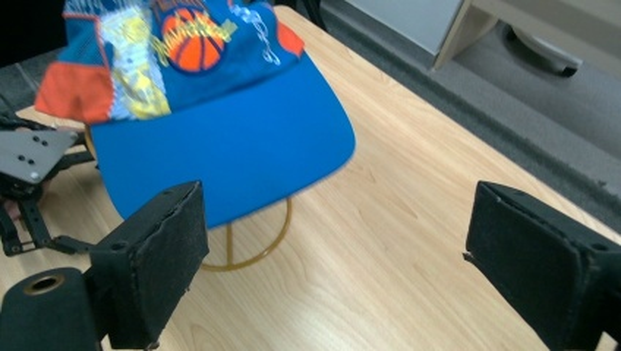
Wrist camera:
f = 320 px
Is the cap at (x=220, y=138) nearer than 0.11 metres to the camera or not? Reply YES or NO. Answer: NO.
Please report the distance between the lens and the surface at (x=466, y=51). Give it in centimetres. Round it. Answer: Approx. 166 centimetres.
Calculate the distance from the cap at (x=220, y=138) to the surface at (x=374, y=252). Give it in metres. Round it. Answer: Approx. 0.27 metres.
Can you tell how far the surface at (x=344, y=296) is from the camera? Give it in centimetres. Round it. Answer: Approx. 35 centimetres.
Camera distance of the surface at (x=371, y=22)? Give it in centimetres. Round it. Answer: Approx. 164 centimetres.
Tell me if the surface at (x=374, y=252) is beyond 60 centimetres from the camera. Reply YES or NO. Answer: NO.
